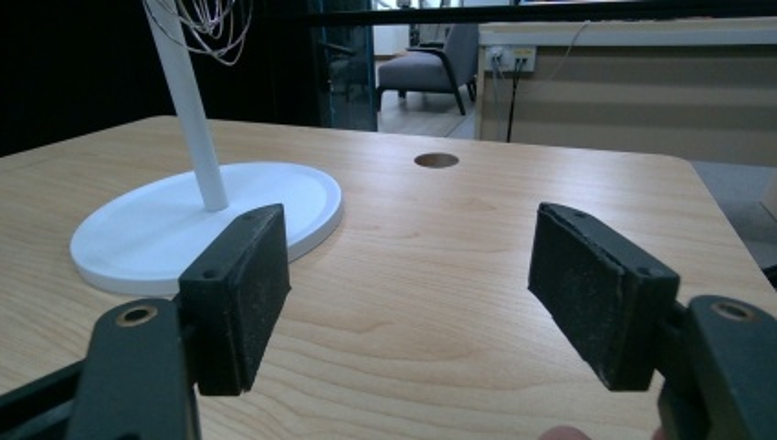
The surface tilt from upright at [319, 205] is 88 deg.
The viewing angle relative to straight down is 62 deg.
